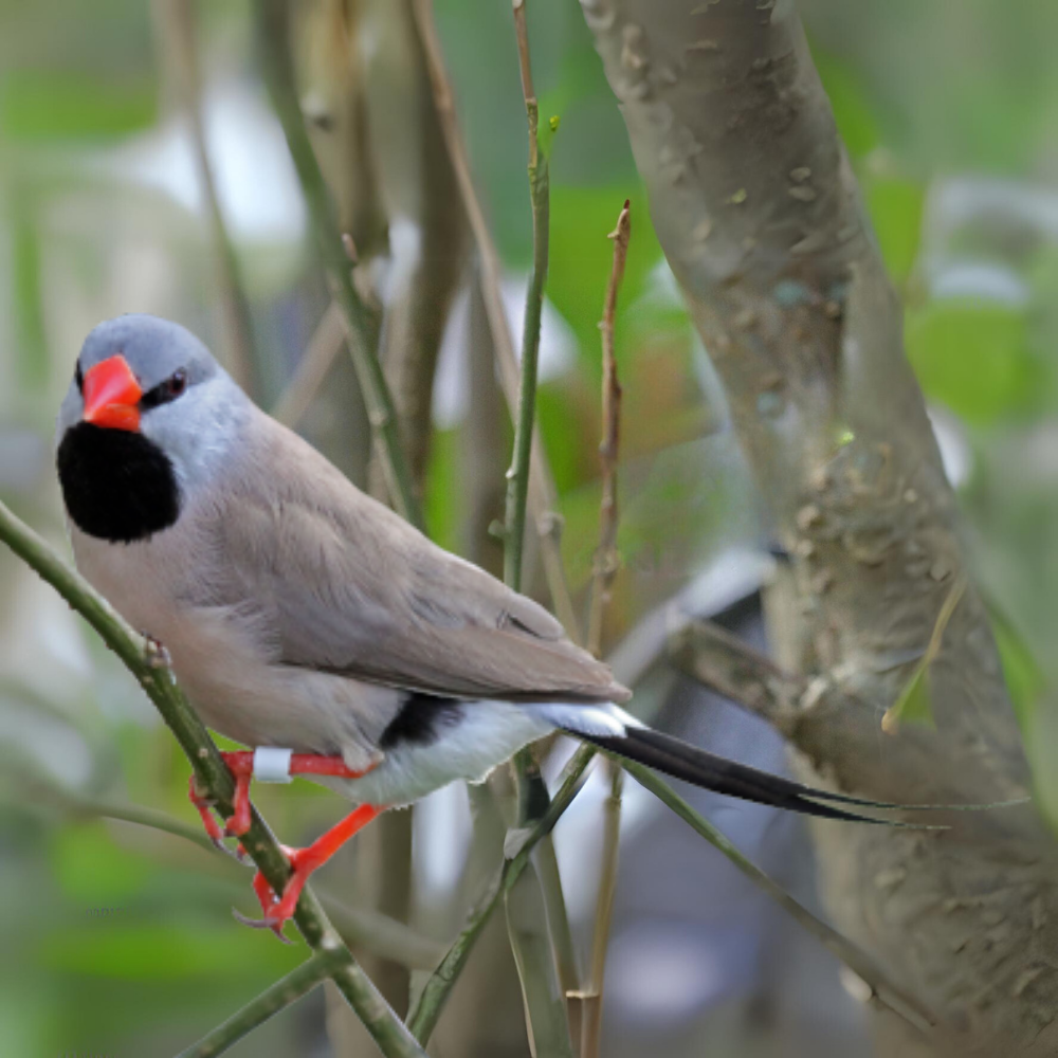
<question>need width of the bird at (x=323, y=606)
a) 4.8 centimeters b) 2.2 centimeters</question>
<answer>a</answer>
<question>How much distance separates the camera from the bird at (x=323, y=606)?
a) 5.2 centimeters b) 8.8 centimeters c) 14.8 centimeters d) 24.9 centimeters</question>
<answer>d</answer>
